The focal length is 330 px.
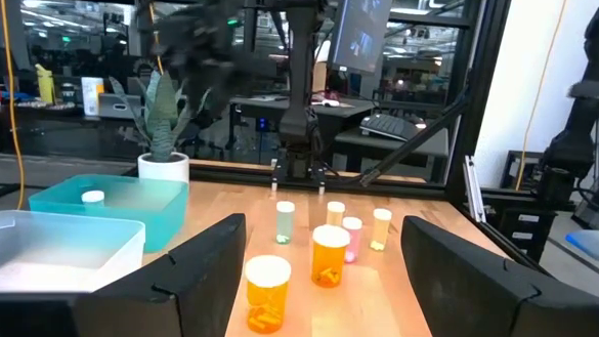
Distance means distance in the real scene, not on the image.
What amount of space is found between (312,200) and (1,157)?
396.4cm

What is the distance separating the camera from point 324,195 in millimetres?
797

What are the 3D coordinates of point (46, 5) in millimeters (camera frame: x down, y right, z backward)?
(-1498, -2328, -3018)

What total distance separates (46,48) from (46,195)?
3521mm

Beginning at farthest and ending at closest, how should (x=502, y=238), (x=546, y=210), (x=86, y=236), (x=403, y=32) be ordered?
(x=403, y=32), (x=546, y=210), (x=502, y=238), (x=86, y=236)

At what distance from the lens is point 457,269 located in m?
0.074

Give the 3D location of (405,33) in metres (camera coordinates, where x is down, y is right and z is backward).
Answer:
(-1.190, 0.938, -2.937)

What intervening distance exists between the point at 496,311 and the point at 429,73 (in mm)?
3283

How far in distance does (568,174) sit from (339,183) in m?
0.538

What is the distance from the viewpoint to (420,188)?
0.856 meters

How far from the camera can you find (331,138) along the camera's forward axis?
3.884 feet

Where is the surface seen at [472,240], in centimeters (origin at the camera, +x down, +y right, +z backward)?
(13.6, 32.8, -62.7)

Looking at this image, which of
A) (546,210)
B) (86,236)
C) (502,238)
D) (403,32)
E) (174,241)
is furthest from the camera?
(403,32)

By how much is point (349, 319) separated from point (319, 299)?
4.6cm

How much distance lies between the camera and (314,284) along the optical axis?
441mm

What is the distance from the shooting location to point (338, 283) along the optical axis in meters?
0.439

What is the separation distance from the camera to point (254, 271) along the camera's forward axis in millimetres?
339

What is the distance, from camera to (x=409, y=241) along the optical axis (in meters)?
0.099

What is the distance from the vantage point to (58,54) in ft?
10.199

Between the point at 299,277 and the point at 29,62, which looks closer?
the point at 299,277

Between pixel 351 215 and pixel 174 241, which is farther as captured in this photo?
pixel 351 215

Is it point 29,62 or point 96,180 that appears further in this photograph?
point 29,62

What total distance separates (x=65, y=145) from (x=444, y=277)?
4.081 meters
